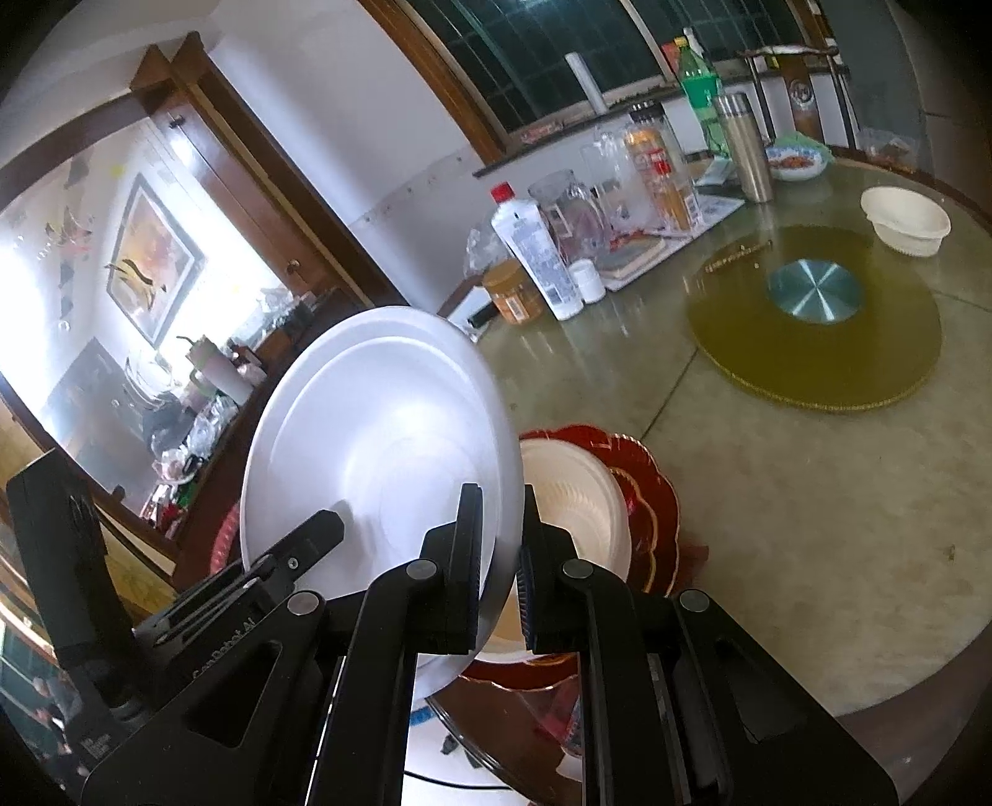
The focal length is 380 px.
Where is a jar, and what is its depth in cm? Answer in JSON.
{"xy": [508, 284], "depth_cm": 48.7}
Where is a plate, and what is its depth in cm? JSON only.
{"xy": [649, 493], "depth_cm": 23.0}
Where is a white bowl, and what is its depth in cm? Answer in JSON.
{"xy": [390, 412], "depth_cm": 17.4}
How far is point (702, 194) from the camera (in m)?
0.533
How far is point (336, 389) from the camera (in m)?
0.171
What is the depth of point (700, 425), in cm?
30.7
